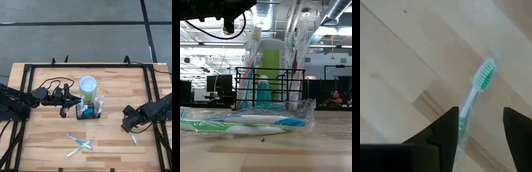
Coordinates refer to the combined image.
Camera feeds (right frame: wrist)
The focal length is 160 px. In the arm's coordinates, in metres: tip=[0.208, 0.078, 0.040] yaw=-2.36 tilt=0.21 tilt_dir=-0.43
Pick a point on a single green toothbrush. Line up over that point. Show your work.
Single green toothbrush: at (482, 78)
Going straight down, the gripper lands at: (480, 96)
Offset right in the picture ~ 0.001 m
Offset up in the picture ~ 0.019 m
Picture right, in the arm's axes = (cos(yaw), sin(yaw)) = (cos(-2.36), sin(-2.36)) = (-0.710, -0.704)
Picture up, in the arm's axes = (-sin(yaw), cos(yaw)) = (0.704, -0.710)
Move = offset right * picture right + offset up * picture up = 0.001 * (-0.710, -0.704) + 0.019 * (0.704, -0.710) = (0.013, -0.014) m
Goal = tip + move = (0.208, 0.078) + (0.013, -0.014) = (0.221, 0.064) m
Distance to move = sqrt(0.013**2 + (-0.014)**2) = 0.019 m
Lined up before moving (within 0.02 m)? 0.019 < 0.02, so yes
